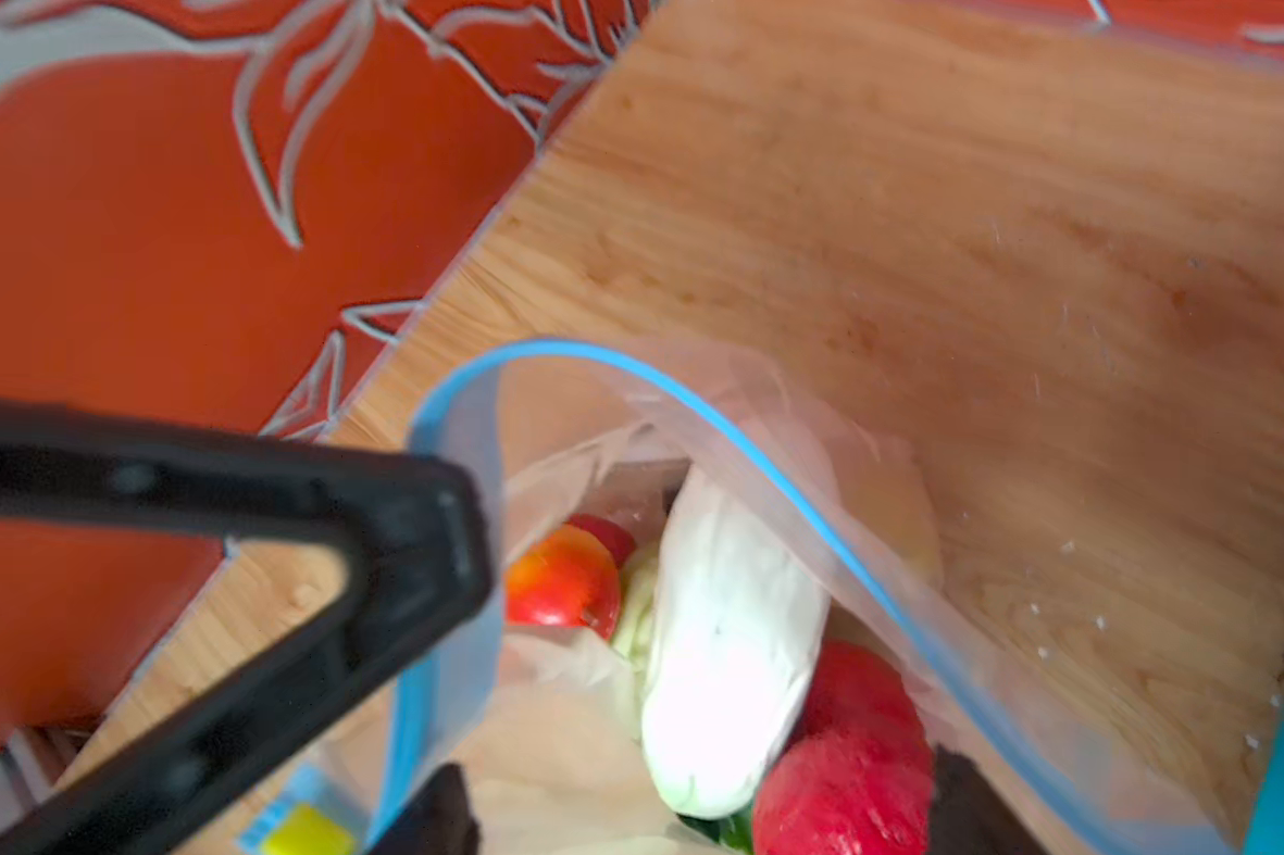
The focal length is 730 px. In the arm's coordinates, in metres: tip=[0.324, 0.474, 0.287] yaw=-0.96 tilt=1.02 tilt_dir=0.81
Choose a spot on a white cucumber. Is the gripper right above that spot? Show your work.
White cucumber: at (728, 640)
Where the gripper would land: (837, 810)
Error right in the picture ≈ -0.025 m
Error up in the picture ≈ 0.041 m
Picture right, in the arm's axes = (cos(yaw), sin(yaw)) = (cos(-0.96), sin(-0.96)) = (0.574, -0.819)
Picture up, in the arm's axes = (-sin(yaw), cos(yaw)) = (0.819, 0.574)
Move = error right * picture right + error up * picture up = -0.025 * (0.574, -0.819) + 0.041 * (0.819, 0.574) = (0.019, 0.044) m
Target = tip + move = (0.324, 0.474) + (0.019, 0.044) = (0.343, 0.518) m
Length of the move = sqrt(0.019^2 + 0.044^2) = 0.048 m
Lined up (within 0.02 m)? 0.048 >= 0.02, so no
